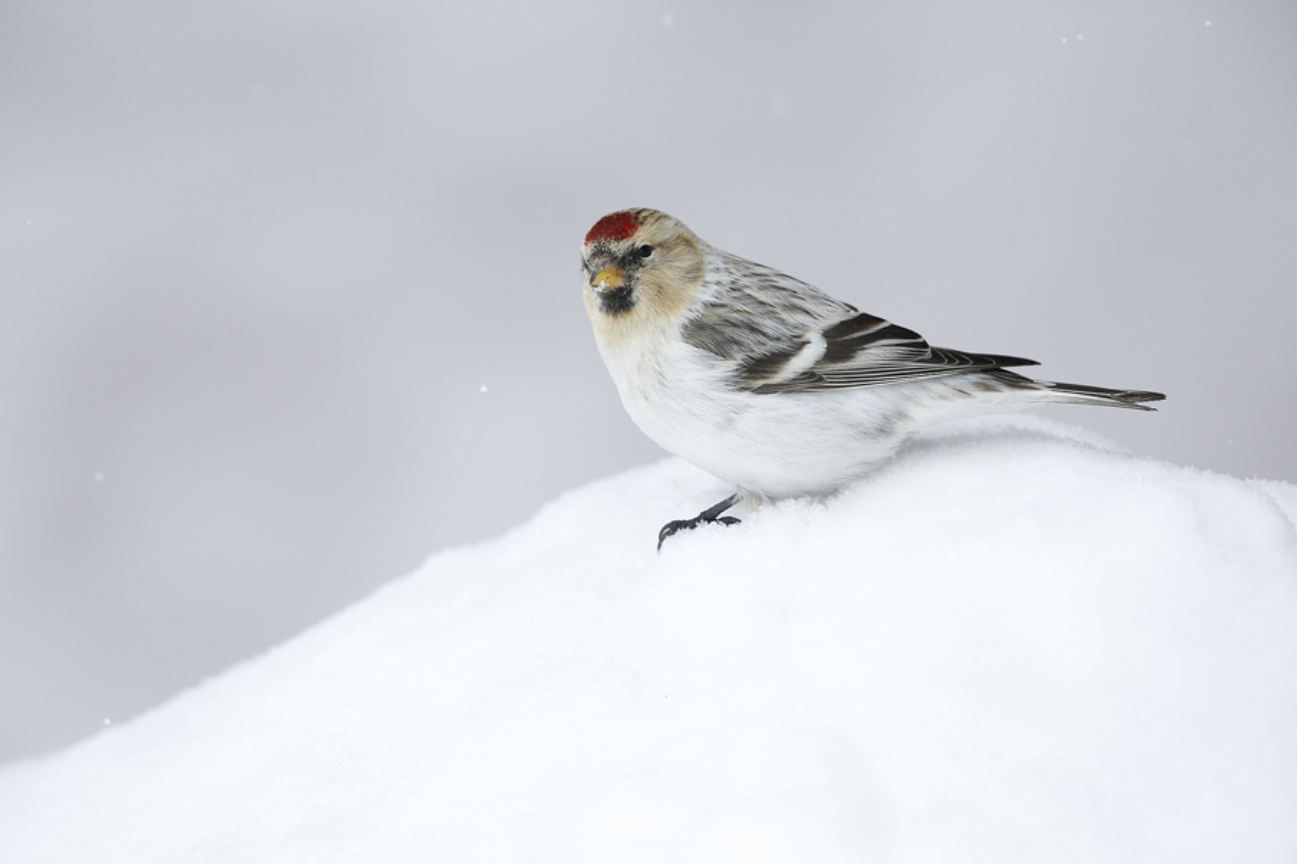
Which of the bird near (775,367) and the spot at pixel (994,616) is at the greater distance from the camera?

bird near (775,367)

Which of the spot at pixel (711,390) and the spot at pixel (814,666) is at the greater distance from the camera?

spot at pixel (711,390)

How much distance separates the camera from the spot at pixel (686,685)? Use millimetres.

210

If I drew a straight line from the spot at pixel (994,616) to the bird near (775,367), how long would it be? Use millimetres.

74

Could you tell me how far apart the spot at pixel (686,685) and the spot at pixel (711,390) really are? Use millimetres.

65

